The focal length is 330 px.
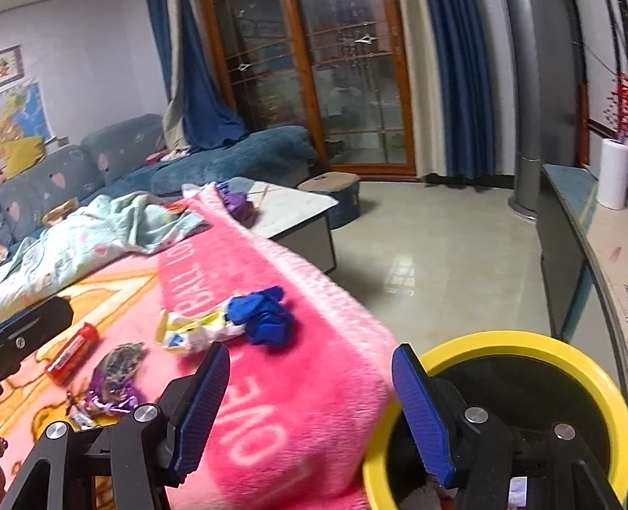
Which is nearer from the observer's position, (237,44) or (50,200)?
(50,200)

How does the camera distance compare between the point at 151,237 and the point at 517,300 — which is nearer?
the point at 151,237

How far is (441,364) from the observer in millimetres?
315

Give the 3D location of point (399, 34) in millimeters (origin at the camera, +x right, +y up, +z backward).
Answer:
(606, 1565, -1852)

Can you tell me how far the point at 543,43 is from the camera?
1047 mm

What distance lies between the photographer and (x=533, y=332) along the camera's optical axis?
904 mm

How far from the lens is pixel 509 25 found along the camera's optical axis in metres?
1.152

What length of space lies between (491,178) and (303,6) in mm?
1976

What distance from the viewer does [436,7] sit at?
1383 mm

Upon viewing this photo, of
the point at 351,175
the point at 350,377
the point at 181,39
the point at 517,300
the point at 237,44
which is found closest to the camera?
the point at 350,377

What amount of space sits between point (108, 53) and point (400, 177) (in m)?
3.259

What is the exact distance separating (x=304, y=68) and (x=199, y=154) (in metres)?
1.066

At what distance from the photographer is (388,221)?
1789 mm

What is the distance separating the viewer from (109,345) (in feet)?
1.148

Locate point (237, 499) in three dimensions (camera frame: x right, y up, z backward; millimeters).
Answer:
(-56, -178, -182)

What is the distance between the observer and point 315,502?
210mm

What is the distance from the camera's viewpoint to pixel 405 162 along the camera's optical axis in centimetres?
238.3

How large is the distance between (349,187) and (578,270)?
1.288 m

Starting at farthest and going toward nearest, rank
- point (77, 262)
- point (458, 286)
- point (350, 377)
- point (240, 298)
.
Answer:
1. point (458, 286)
2. point (77, 262)
3. point (240, 298)
4. point (350, 377)

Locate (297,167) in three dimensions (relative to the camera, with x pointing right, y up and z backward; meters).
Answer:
(-0.118, 0.647, -2.349)

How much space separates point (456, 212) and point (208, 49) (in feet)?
8.172

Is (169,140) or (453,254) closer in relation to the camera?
(453,254)

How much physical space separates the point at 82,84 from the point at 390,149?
305.1 centimetres
